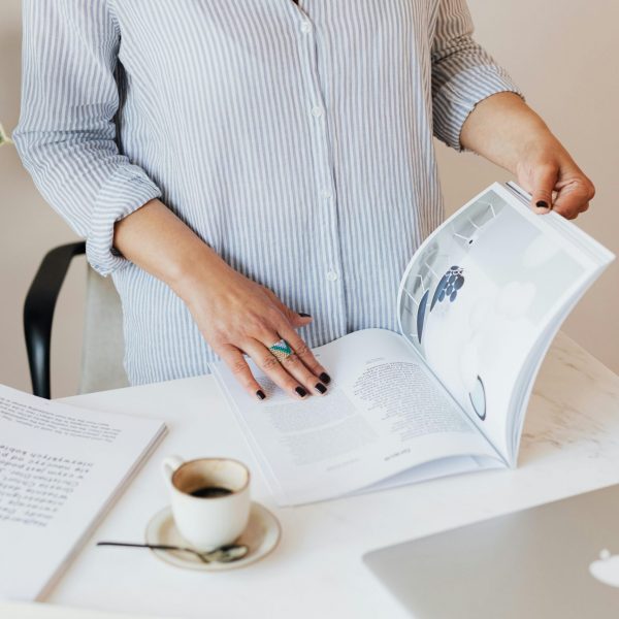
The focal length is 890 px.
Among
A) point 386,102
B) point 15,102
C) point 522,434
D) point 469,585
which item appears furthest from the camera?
point 15,102

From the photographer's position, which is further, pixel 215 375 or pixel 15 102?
pixel 15 102

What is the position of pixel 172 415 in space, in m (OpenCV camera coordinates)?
(-0.17, 0.13, 1.10)

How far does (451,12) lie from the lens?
1447 millimetres

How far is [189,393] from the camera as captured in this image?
1.15 m

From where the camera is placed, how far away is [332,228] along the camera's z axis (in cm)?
127

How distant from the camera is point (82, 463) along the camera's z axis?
0.97 meters

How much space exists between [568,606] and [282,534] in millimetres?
278

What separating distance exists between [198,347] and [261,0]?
1.63ft

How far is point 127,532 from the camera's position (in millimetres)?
884

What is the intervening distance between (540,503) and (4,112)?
1.28 metres

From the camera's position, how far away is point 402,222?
133 centimetres

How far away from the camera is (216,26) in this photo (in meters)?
1.17

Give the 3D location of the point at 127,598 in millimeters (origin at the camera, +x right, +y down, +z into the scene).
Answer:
(-163, 259, 794)

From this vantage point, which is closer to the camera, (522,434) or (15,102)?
(522,434)

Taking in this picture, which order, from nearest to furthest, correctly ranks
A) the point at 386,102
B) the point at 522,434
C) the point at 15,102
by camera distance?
the point at 522,434, the point at 386,102, the point at 15,102

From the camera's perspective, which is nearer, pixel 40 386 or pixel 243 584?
pixel 243 584

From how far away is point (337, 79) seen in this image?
4.01 ft

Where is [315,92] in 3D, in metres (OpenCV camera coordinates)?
(0.01, -0.30, 1.21)

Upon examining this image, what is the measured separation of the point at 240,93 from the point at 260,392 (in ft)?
1.32

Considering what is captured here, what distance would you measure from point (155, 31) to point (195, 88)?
9cm

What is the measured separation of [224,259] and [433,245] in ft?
1.00

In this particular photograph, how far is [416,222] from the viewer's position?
1340 mm
